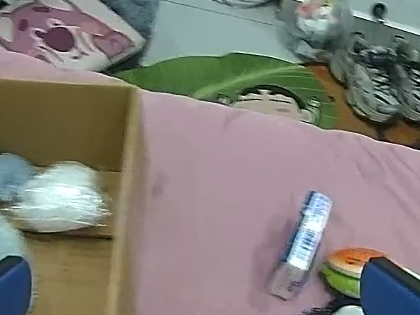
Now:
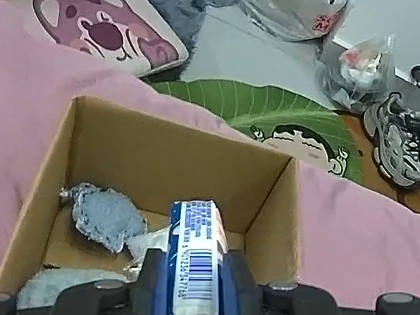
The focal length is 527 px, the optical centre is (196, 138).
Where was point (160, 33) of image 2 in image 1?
[111, 26]
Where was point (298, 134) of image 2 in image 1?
[265, 92]
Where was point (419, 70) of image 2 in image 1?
[379, 7]
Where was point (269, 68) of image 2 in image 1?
[230, 37]
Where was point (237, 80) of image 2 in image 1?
[198, 55]
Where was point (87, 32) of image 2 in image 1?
[42, 40]
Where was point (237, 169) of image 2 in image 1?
[94, 109]
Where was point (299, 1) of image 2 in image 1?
out of view
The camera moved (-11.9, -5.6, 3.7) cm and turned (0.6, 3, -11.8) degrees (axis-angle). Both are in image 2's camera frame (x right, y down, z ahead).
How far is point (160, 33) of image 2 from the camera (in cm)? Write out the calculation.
In image 1: (111, 26)
Lens distortion: small
Corrected for the turn = (111, 26) rotated by (-0.6, -3, 11.8) degrees = (107, 13)
Shift in x = 107 - 160 = -53 px
Pixels from centre = 107 - 196 = -89 px
Depth = (focal length * move right - pixels from centre * move ahead) / shift = (527 * (-11.9) - (-89) * 3.7) / (-53) = (-6271.3 - (-329.3)) / (-53) = -5942 / (-53) = 112.1 cm
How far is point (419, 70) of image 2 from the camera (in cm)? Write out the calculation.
In image 1: (379, 7)
Lens distortion: too large to triangulate
Estimated depth: about 135.0 cm
